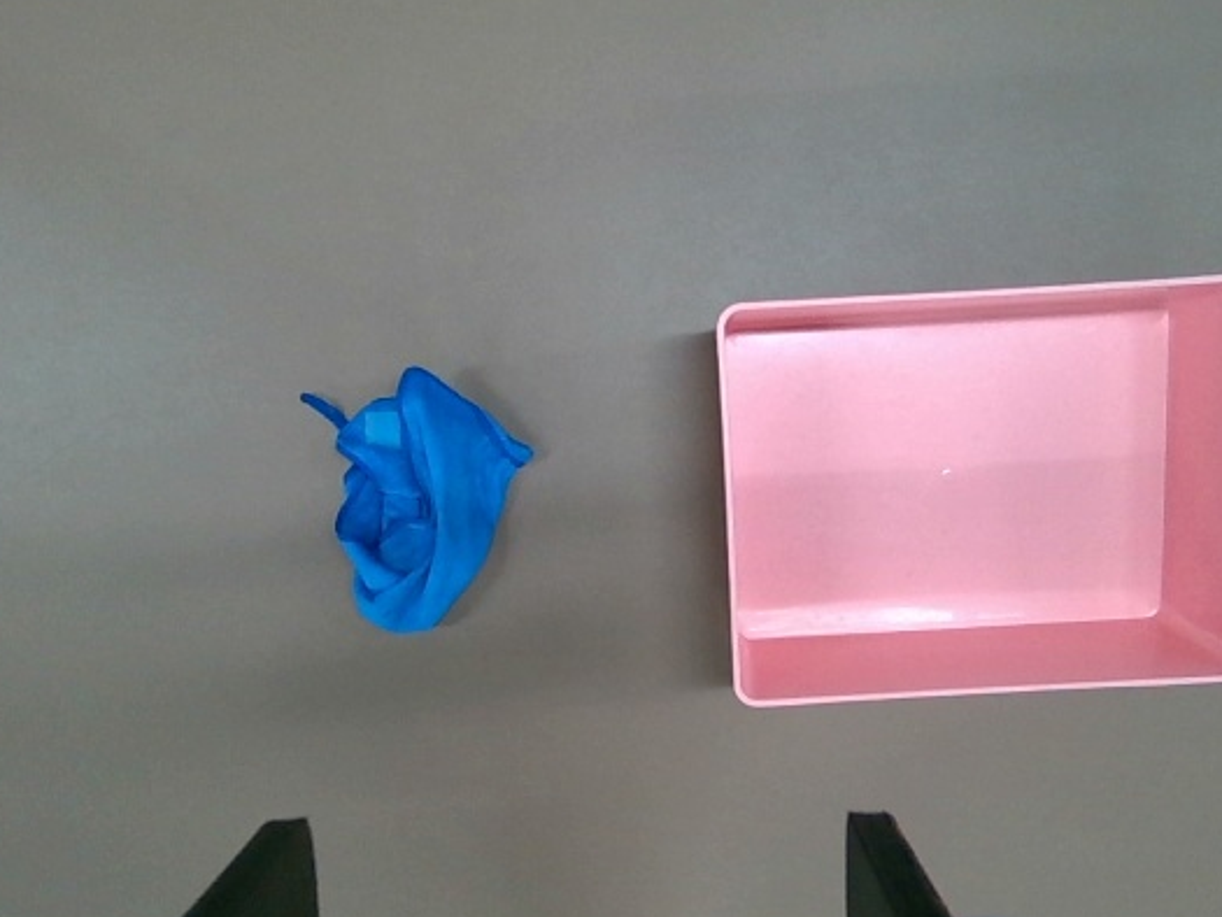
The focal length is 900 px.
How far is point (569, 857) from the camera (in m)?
0.680
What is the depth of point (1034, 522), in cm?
62.5
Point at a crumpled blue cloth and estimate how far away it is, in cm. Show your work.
Position in the image: (422, 531)
Endpoints: (403, 373), (460, 594)
Apparent span = sqrt((460 - 403)**2 + (594 - 373)**2) = 228 px
Real span ~ 15.4 cm
Depth = focal length * real span / apparent span = 900 * 15.4 / 228 = 60.8 cm
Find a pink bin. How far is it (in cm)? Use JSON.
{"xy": [962, 655], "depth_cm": 59.4}
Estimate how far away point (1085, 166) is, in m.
0.590
